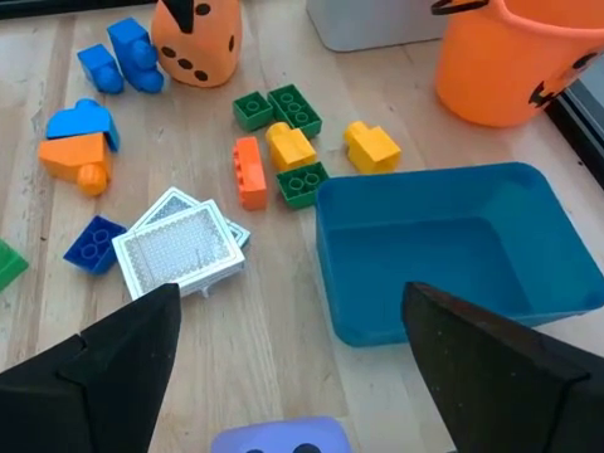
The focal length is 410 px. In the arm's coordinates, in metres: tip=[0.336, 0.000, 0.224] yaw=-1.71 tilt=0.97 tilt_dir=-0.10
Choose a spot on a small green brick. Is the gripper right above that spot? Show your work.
Small green brick: pixel (253, 108)
Where the gripper would land: (281, 430)
Gap right in the image ≈ -0.018 m
Gap up in the image ≈ 0.306 m
Image right, in the arm's axes = (cos(yaw), sin(yaw)) = (cos(-1.71), sin(-1.71)) = (-0.139, -0.990)
Image up, in the arm's axes = (-sin(yaw), cos(yaw)) = (0.990, -0.139)
Move = gap right × image right + gap up × image up = -0.018 × (-0.139, -0.990) + 0.306 × (0.990, -0.139) = (0.305, -0.025) m
Goal = tip + move = (0.336, 0.000) + (0.305, -0.025) = (0.641, -0.025) m
Length of the move = √(0.305² + (-0.025)²) = 0.306 m
Lined up (within 0.02 m)? 0.306 ≥ 0.02, so no
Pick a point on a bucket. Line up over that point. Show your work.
Bucket: pixel (521, 44)
Where the gripper would land: (281, 430)
Gap right in the image ≈ 0.207 m
Gap up in the image ≈ 0.266 m
Image right, in the arm's axes = (cos(yaw), sin(yaw)) = (cos(-1.71), sin(-1.71)) = (-0.139, -0.990)
Image up, in the arm's axes = (-sin(yaw), cos(yaw)) = (0.990, -0.139)
Move = gap right × image right + gap up × image up = 0.207 × (-0.139, -0.990) + 0.266 × (0.990, -0.139) = (0.235, -0.242) m
Goal = tip + move = (0.336, 0.000) + (0.235, -0.242) = (0.571, -0.242) m
Length of the move = √(0.235² + (-0.242)²) = 0.337 m
Lined up already (within 0.02 m)? 0.337 ≥ 0.02, so no
